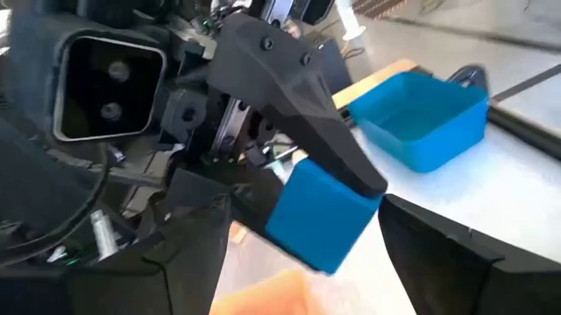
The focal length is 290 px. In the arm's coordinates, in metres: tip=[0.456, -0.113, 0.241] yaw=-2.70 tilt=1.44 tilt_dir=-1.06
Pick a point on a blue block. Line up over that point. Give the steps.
Blue block: at (322, 215)
Spot straight below the gripper: (307, 205)
Offset right in the image ≈ 0.005 m
Offset up in the image ≈ -0.007 m
Image right, in the arm's axes = (cos(yaw), sin(yaw)) = (cos(-2.70), sin(-2.70)) = (-0.904, -0.427)
Image up, in the arm's axes = (-sin(yaw), cos(yaw)) = (0.427, -0.904)
Move = offset right · image right + offset up · image up = 0.005 · (-0.904, -0.427) + (-0.007) · (0.427, -0.904) = (-0.008, 0.004) m
Goal = tip + move = (0.456, -0.113) + (-0.008, 0.004) = (0.448, -0.109) m
Distance to move = √((-0.008)² + 0.004²) = 0.009 m
Lined up already (within 0.02 m)? 0.009 < 0.02, so yes
